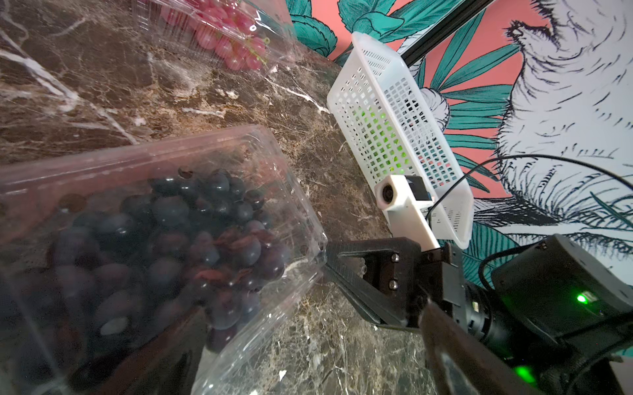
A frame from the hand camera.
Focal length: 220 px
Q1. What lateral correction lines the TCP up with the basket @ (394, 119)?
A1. Something like 117 millimeters to the right.

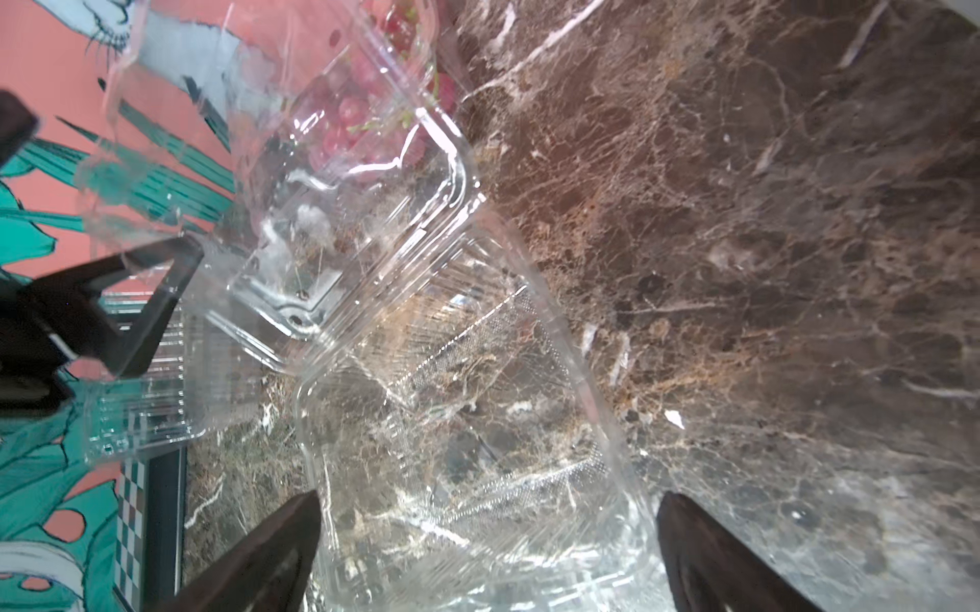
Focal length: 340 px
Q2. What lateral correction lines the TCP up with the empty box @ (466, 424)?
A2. Something like 13 millimeters to the left.

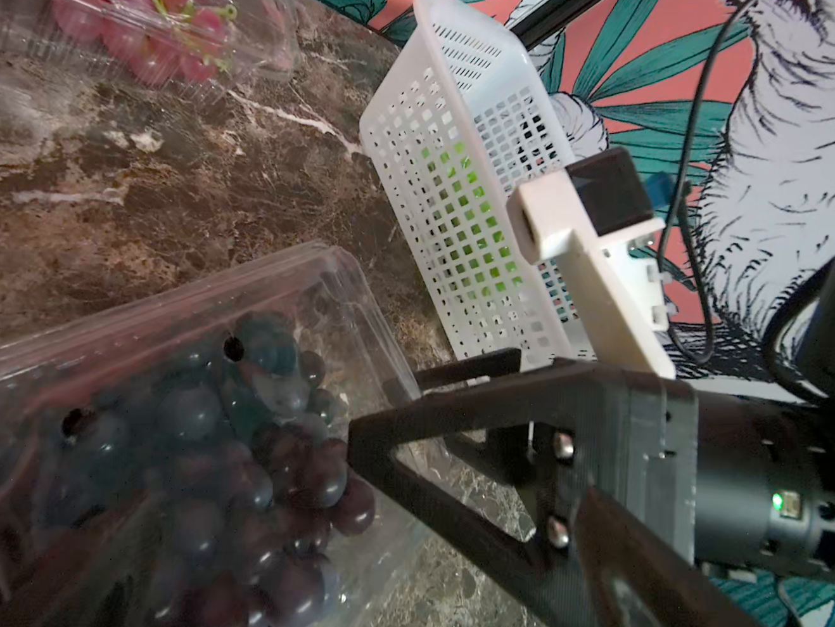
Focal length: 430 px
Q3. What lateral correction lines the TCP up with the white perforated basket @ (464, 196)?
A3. Something like 73 millimeters to the right.

